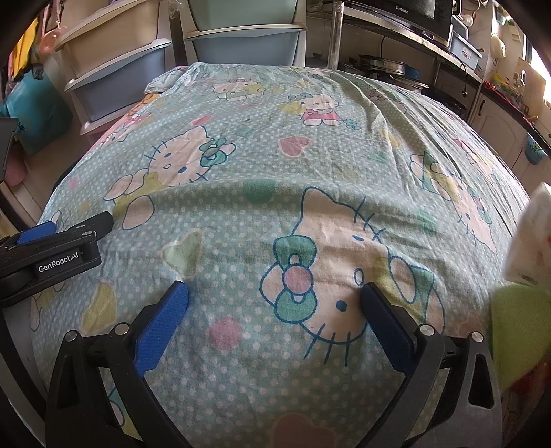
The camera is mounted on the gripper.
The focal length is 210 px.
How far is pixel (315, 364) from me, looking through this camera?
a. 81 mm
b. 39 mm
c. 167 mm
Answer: a
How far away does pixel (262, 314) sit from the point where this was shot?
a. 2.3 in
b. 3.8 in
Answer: b
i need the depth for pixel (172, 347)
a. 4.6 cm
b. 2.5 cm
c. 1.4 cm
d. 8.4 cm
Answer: d
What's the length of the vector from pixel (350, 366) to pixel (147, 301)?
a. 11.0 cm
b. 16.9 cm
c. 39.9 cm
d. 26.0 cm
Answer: a
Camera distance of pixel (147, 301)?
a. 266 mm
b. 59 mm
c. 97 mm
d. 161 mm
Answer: c
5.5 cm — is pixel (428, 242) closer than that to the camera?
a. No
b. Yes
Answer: a
